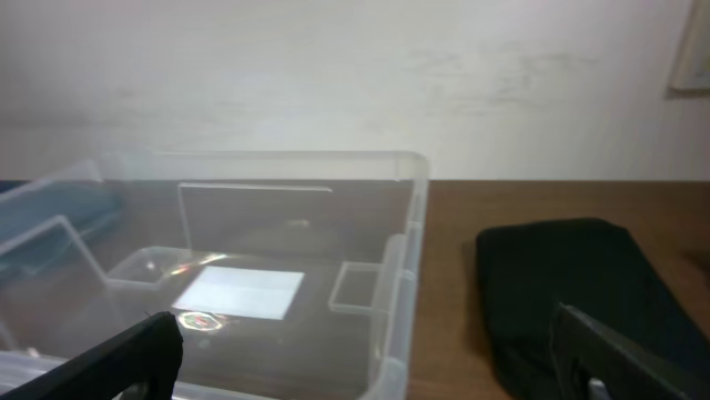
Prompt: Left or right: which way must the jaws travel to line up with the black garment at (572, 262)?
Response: right

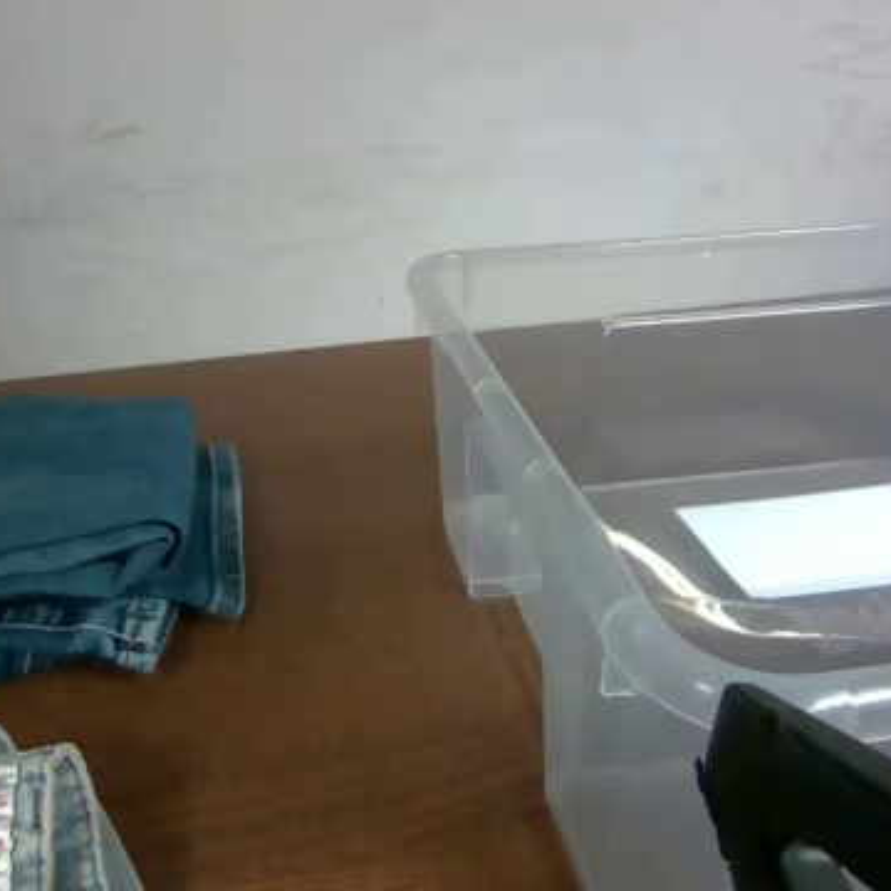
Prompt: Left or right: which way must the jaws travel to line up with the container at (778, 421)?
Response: right

